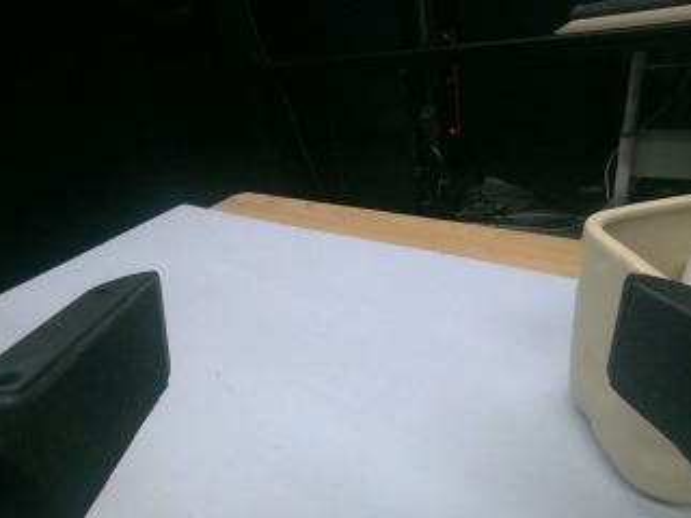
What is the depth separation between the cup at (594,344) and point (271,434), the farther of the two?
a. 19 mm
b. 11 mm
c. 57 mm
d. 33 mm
c. 57 mm
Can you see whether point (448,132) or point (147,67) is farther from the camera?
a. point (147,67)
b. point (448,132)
b. point (448,132)
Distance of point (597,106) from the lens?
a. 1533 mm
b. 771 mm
a. 1533 mm
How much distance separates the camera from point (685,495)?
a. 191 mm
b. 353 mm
a. 191 mm
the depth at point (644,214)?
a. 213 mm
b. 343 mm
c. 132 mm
a. 213 mm
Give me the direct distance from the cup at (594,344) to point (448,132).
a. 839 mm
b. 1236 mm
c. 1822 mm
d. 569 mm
c. 1822 mm
